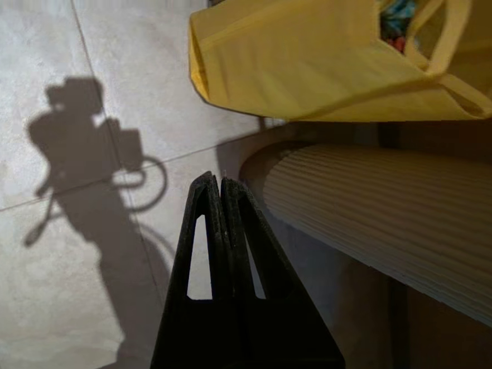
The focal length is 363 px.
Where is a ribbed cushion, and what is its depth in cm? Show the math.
Pixel: (392, 223)
Endpoints: (390, 276), (449, 157)
Size in the image = √((449 − 390)² + (276 − 157)²) = 133 px
Actual size ≈ 14.8 cm
Depth = focal length × actual size / size in the image = 363 × 14.8 / 133 = 40.4 cm
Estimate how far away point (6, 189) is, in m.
0.568
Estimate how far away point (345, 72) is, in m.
0.374
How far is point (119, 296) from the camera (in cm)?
67.3
